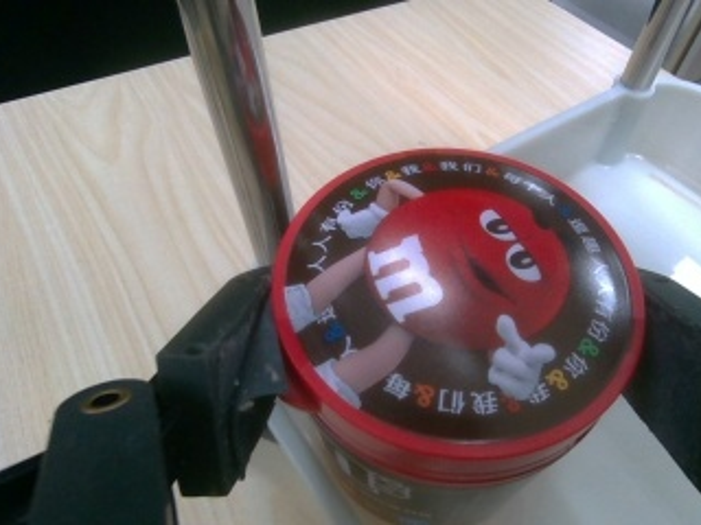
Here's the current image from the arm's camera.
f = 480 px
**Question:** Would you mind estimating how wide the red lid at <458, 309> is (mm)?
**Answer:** Approximately 61 mm

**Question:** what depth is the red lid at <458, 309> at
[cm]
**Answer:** Approximately 7.8 cm

